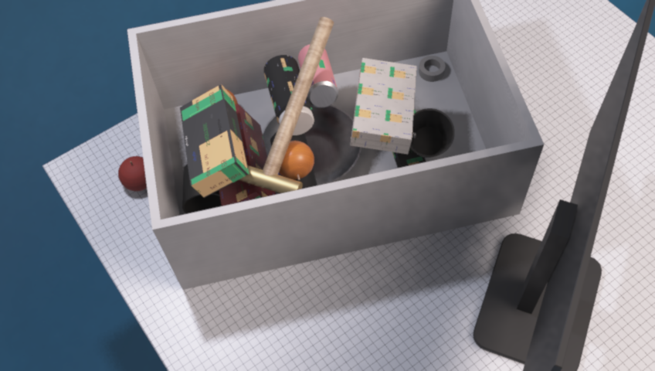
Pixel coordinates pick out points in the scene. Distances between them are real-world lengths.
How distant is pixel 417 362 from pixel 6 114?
1.910 metres

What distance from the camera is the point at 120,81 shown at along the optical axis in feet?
8.740

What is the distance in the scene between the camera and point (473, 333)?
125.2 cm

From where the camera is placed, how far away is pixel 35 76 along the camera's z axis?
2692mm

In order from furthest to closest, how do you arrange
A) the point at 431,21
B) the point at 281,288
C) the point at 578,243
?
the point at 431,21, the point at 281,288, the point at 578,243

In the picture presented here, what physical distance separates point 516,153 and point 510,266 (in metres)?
0.223

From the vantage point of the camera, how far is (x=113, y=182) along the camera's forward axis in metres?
1.438

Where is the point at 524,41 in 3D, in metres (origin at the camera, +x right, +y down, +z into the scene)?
(0.397, -0.291, 1.572)

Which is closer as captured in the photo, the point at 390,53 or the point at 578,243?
the point at 578,243

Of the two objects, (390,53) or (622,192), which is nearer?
(622,192)

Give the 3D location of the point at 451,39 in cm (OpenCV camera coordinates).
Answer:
(24.1, -28.4, 150.9)

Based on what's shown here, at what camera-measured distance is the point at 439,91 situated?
151.2 centimetres

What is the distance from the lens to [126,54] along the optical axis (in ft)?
8.942

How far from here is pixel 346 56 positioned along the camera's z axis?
4.945 feet

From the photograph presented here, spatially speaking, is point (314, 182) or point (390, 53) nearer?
point (314, 182)

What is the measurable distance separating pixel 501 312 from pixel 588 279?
6.26 inches

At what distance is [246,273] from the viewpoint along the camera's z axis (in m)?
1.322

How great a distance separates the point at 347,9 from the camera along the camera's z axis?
139.8cm

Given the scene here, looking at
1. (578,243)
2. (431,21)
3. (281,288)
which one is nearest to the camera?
(578,243)

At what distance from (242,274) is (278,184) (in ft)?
0.649

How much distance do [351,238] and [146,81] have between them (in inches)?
17.39

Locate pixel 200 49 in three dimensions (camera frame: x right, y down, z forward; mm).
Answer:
(-229, -244, 1400)

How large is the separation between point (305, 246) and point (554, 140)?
520 mm
